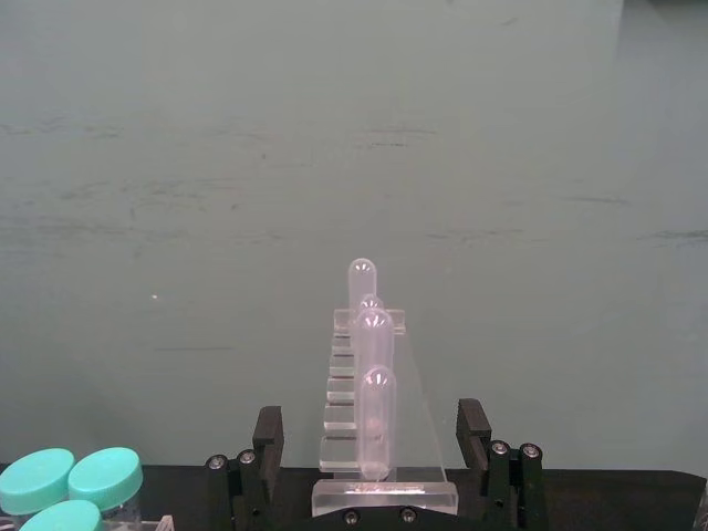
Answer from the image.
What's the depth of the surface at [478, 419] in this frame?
14.7 centimeters.
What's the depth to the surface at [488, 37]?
51.1 centimeters.
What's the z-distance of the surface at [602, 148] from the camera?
54.9 centimeters.
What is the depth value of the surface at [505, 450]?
13.2 centimeters.
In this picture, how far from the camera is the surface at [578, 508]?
35.1 centimeters.
